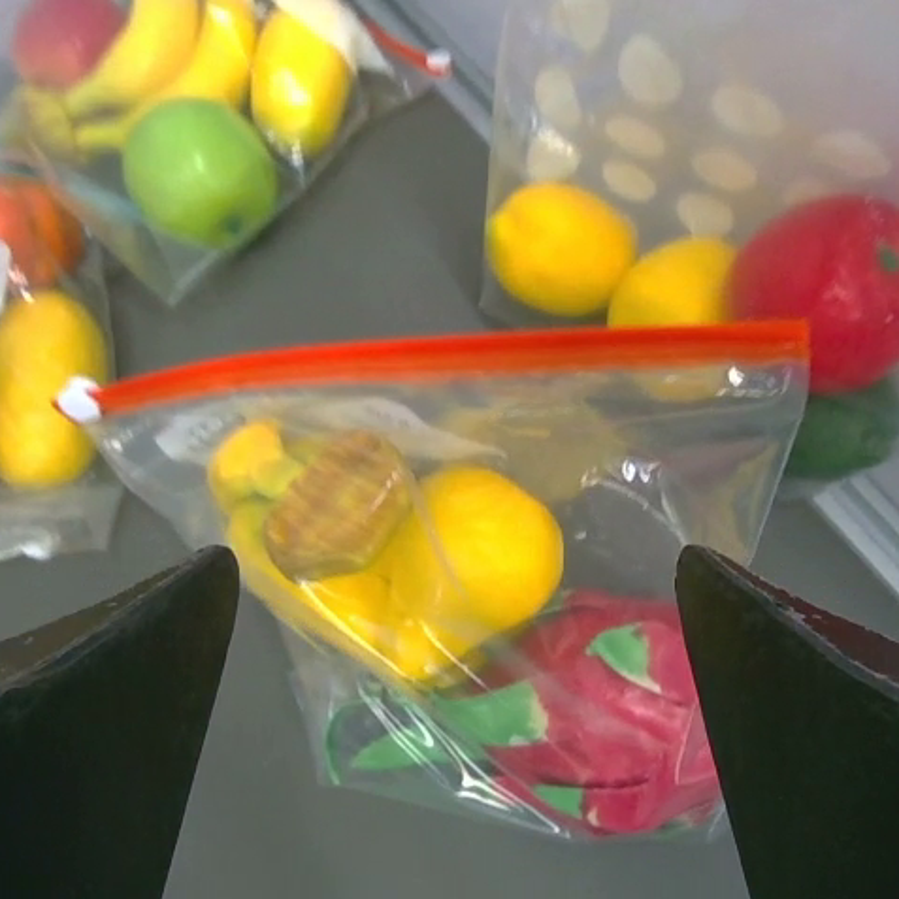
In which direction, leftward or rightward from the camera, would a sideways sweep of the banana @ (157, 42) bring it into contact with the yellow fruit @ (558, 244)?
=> rightward
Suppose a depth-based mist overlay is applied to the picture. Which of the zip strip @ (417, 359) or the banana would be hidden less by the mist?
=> the zip strip
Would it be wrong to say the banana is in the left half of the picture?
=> no
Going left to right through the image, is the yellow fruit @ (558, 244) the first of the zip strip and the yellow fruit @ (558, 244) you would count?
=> no
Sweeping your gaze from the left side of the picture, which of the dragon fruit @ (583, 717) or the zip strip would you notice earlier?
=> the zip strip
